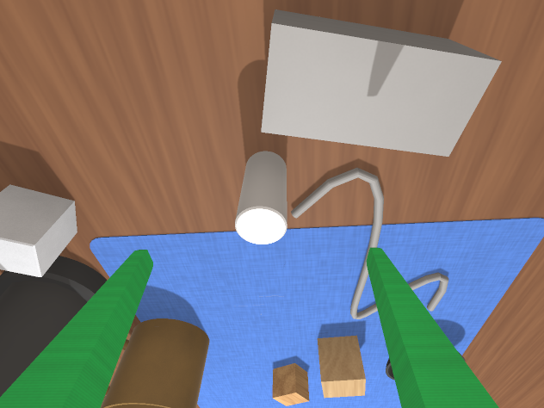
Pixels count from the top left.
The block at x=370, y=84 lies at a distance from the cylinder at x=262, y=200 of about 7 centimetres.
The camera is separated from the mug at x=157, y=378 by 28 centimetres.
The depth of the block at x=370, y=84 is 12 centimetres.
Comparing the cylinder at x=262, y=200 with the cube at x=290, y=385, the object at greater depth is the cube.
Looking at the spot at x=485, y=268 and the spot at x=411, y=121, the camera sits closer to the spot at x=411, y=121.
